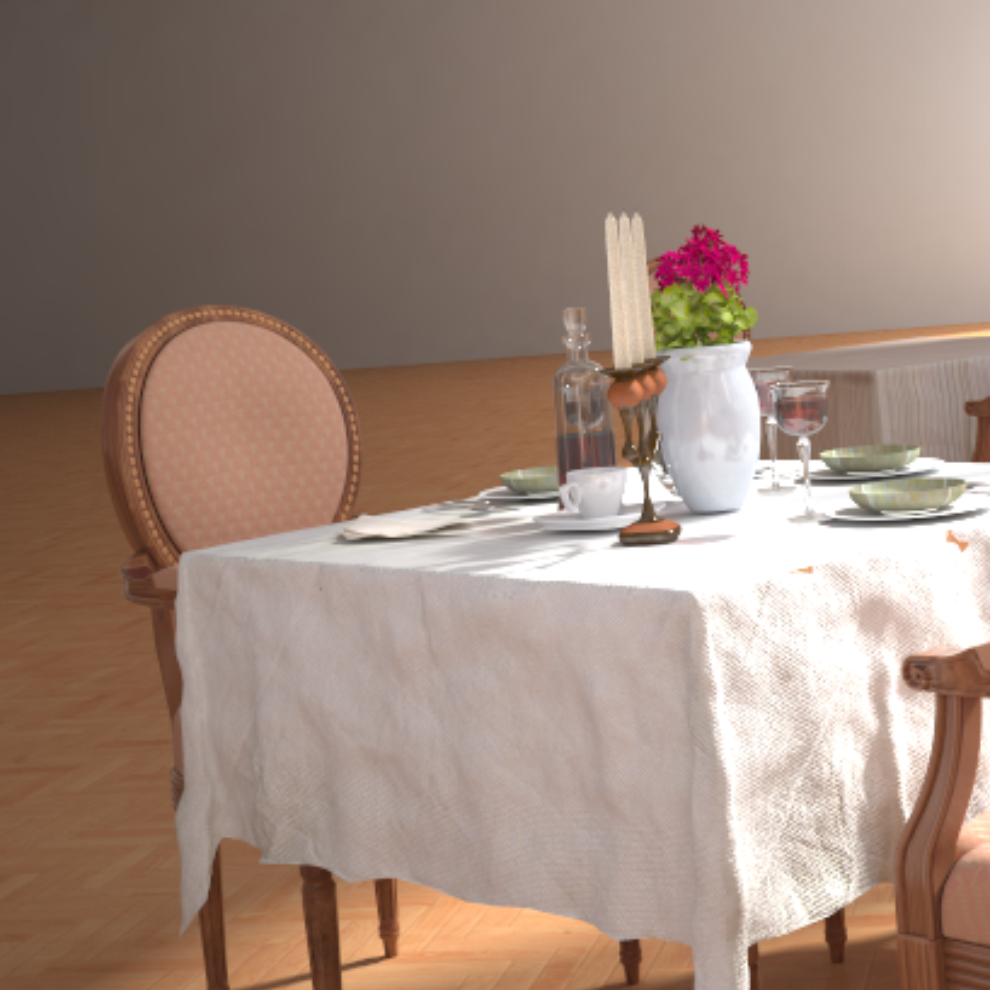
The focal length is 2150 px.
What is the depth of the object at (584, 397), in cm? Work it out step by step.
Edges: (567, 308), (594, 512)
True size ≈ 22.2 cm
Apparent size = sqrt((594 - 567)^2 + (512 - 308)^2) = 206 px
Depth = focal length * true size / apparent size = 2150 * 22.2 / 206 = 231.7 cm
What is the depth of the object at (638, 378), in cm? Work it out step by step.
Edges: (625, 214), (651, 544)
True size ≈ 32.2 cm
Apparent size = sqrt((651 - 625)^2 + (544 - 214)^2) = 331 px
Depth = focal length * true size / apparent size = 2150 * 32.2 / 331 = 209.2 cm
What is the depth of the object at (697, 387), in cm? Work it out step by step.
Edges: (697, 226), (715, 512)
True size ≈ 30.3 cm
Apparent size = sqrt((715 - 697)^2 + (512 - 226)^2) = 287 px
Depth = focal length * true size / apparent size = 2150 * 30.3 / 287 = 227.0 cm
